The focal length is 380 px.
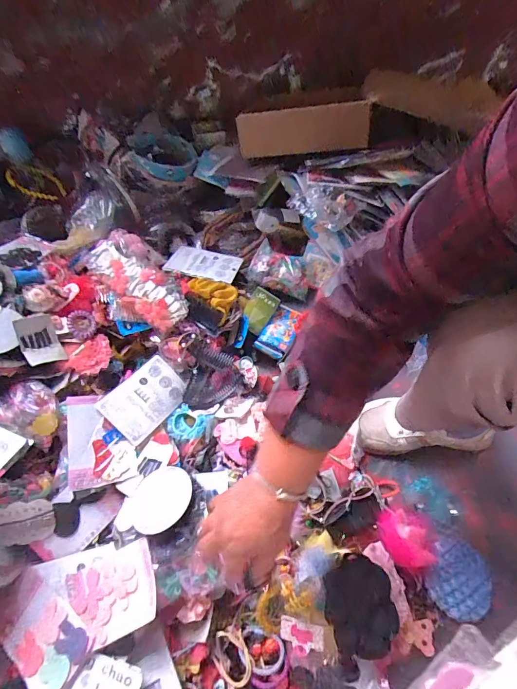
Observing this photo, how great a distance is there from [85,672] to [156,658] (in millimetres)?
86

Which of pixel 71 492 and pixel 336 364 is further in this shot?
pixel 71 492

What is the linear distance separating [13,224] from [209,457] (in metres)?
0.696

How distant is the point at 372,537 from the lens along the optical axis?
1.748 ft

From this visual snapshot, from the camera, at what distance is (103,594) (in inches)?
19.51

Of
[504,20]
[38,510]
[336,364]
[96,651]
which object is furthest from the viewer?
[504,20]

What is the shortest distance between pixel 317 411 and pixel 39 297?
1.873 ft

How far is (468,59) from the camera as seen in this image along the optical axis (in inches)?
44.34

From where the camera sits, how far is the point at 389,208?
2.503 feet

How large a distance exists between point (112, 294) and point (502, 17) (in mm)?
1328

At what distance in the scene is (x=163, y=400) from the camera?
665 mm

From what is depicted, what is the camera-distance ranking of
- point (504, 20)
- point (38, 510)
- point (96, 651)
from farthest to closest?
point (504, 20), point (38, 510), point (96, 651)

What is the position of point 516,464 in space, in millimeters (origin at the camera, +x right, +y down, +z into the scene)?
(416, 194, 611)

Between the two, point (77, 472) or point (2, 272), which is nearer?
point (77, 472)

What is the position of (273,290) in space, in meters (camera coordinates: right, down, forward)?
(0.033, -0.116, 0.814)

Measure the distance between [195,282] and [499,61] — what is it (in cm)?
117.3

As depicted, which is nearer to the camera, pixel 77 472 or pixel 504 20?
pixel 77 472

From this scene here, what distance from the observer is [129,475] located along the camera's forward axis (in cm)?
58.7

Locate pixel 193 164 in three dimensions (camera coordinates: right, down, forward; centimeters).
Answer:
(-15.0, -41.6, 87.6)

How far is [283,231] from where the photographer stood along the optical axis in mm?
846

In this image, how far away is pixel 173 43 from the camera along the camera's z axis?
857 mm

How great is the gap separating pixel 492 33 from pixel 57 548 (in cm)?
167.5

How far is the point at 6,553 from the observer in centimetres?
53.3
